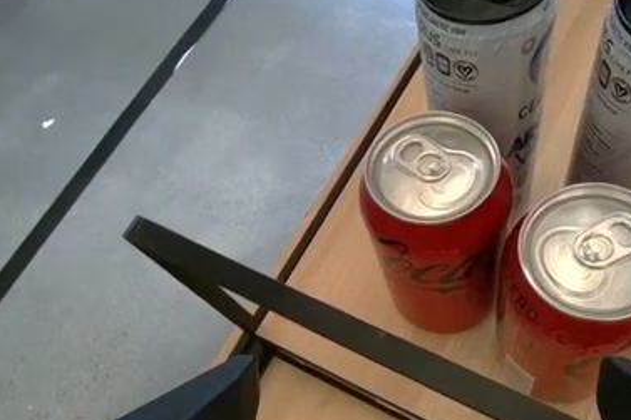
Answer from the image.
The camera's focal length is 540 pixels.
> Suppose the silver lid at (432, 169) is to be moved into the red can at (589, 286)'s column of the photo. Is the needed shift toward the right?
Yes.
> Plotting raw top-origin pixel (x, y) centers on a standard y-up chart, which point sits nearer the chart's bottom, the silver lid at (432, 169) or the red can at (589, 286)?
The silver lid.
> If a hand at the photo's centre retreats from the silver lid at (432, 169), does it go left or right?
Left.
